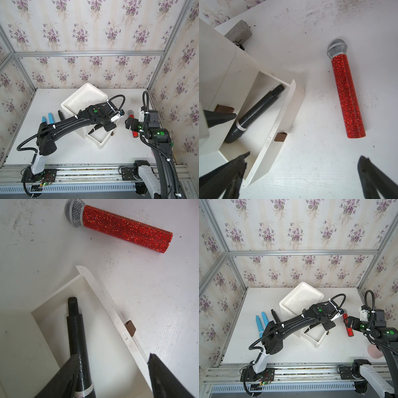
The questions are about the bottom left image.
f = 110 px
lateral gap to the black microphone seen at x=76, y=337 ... 76 mm to the left
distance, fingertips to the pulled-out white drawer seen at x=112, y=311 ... 91 mm
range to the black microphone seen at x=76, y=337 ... 222 mm
